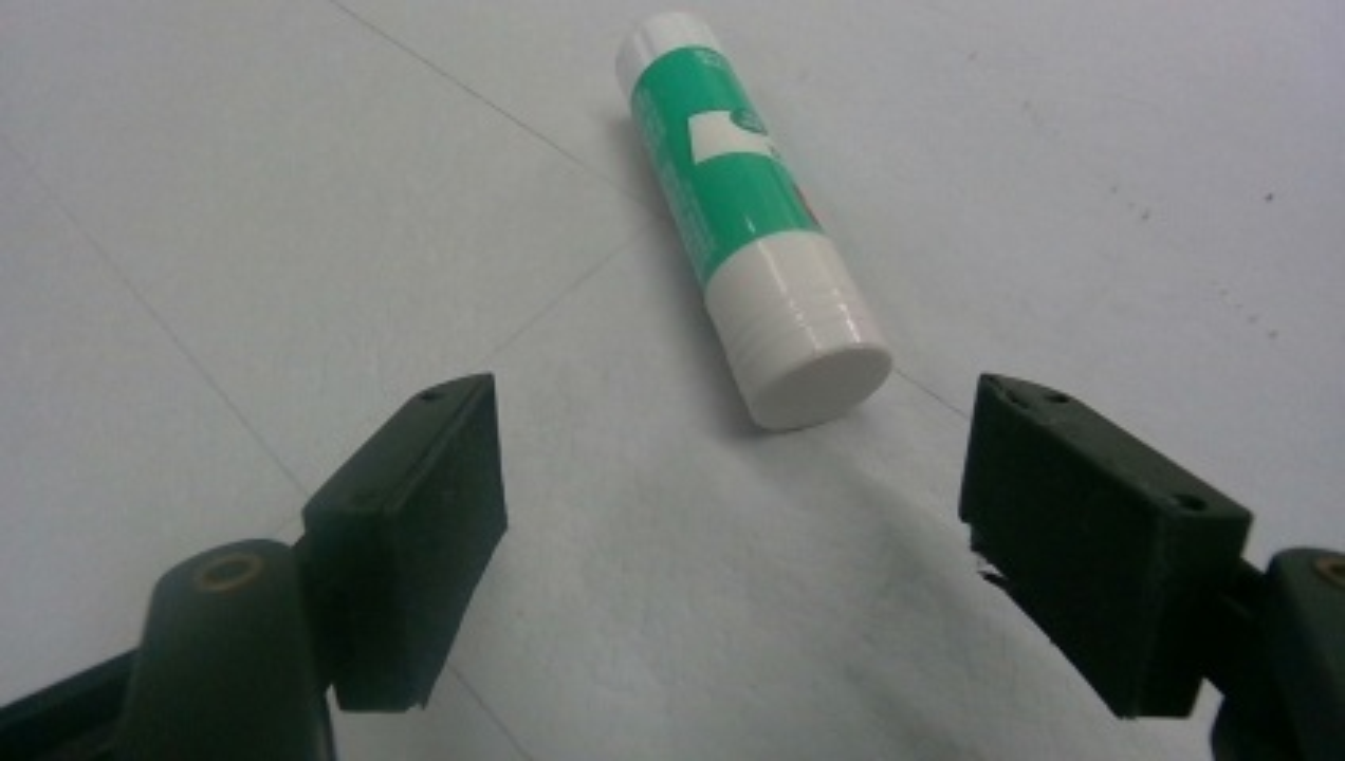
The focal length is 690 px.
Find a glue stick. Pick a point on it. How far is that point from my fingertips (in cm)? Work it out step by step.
Where the fingertips would meet: pixel (726, 420), depth ≈ 11.2 cm
Glue stick: pixel (804, 347), depth ≈ 10.9 cm
Forward = object depth − fingertip depth = 10.9 − 11.2 = -0.3 cm
Right of the fingertips ≈ 1.2 cm
Down from the fingertips ≈ -1.2 cm
Distance = √(forward² + right² + down²) = √((-0.3)² + 1.2² + (-1.2)²) = 1.7 cm
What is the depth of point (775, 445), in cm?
12.7
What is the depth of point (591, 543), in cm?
11.9
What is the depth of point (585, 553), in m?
0.12
